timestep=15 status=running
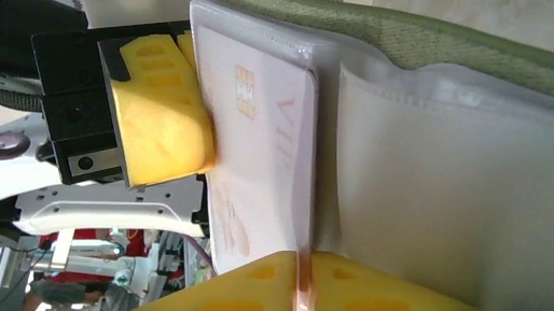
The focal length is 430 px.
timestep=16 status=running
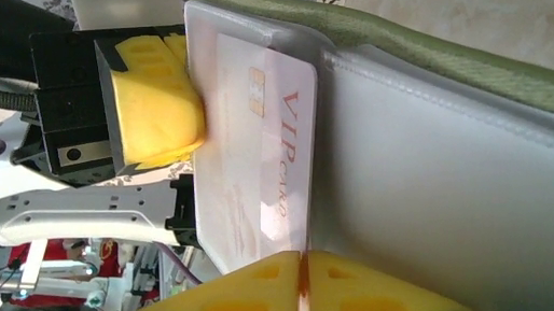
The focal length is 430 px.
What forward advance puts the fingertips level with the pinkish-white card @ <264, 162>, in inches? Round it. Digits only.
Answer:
1
